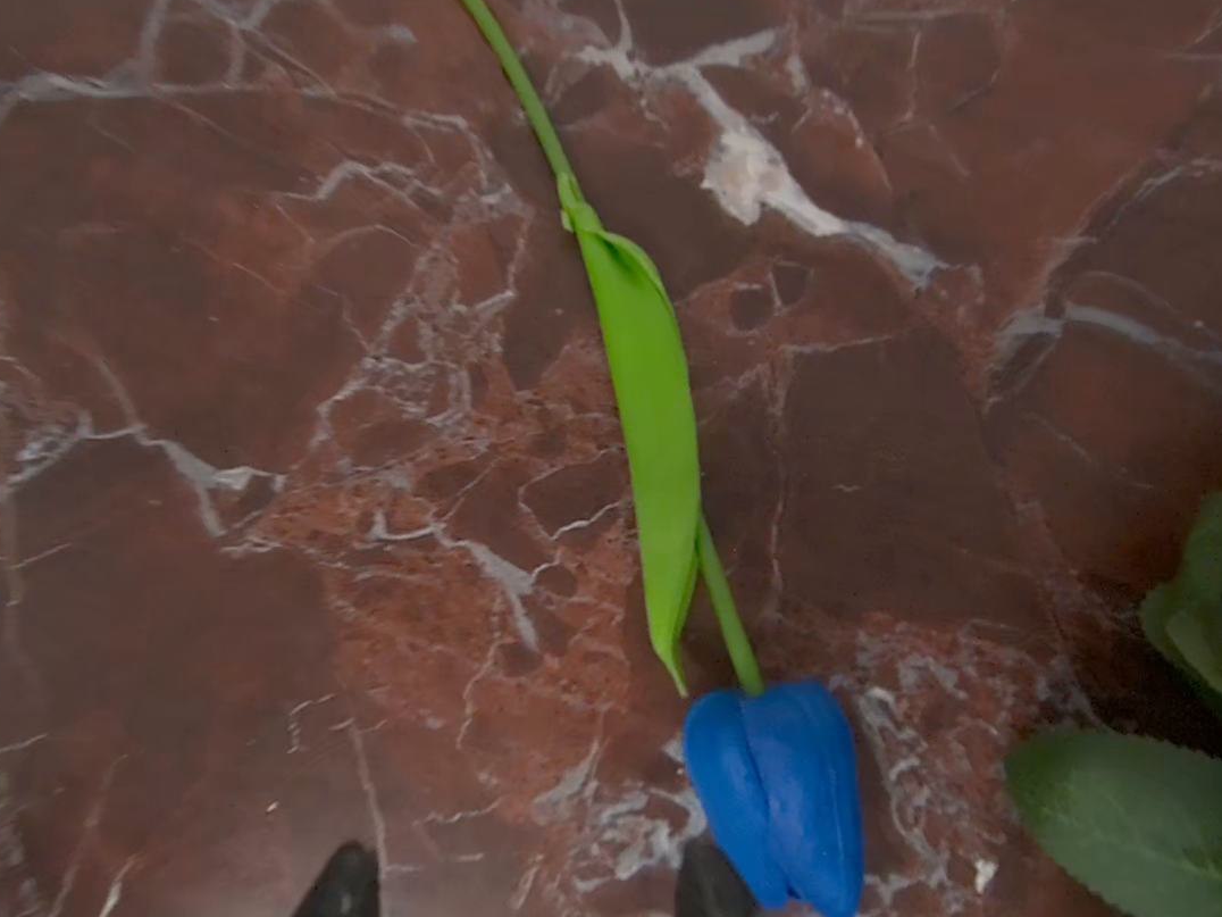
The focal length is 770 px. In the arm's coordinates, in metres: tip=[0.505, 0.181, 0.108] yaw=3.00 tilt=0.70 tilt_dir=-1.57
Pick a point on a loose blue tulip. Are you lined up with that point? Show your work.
Loose blue tulip: at (776, 790)
Spot straight below the gripper: (571, 758)
Gap right in the picture: about 0.042 m
Gap up in the picture: about 0.000 m
Picture right, in the arm's axes = (cos(yaw), sin(yaw)) = (cos(3.00), sin(3.00)) = (-0.990, 0.141)
Picture up, in the arm's axes = (-sin(yaw), cos(yaw)) = (-0.141, -0.990)
Move = gap right * picture right + gap up * picture up = 0.042 * (-0.990, 0.141) + 0.000 * (-0.141, -0.990) = (-0.042, 0.006) m
New position = tip + move = (0.505, 0.181) + (-0.042, 0.006) = (0.463, 0.187) m
Distance to move = sqrt((-0.042)^2 + 0.006^2) = 0.042 m
Lined up (within 0.02 m)? 0.042 >= 0.02, so no
